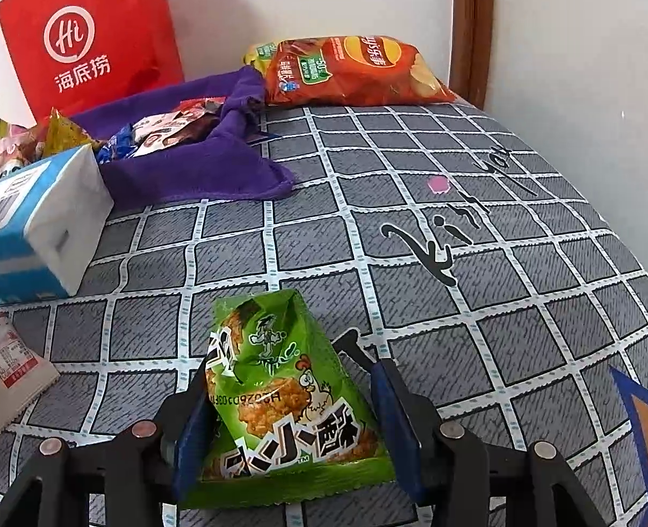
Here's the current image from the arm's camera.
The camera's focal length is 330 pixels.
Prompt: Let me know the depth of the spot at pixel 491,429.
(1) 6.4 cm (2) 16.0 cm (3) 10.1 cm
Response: 3

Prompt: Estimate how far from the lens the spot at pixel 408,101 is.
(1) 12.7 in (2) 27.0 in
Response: 1

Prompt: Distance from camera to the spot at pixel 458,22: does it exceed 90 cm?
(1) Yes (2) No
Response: 2

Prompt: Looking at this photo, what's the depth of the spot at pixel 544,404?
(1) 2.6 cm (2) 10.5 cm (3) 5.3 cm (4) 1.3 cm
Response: 2

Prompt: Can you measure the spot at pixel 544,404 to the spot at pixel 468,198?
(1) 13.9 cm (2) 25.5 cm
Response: 1

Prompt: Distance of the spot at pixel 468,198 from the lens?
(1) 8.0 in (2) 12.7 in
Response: 1

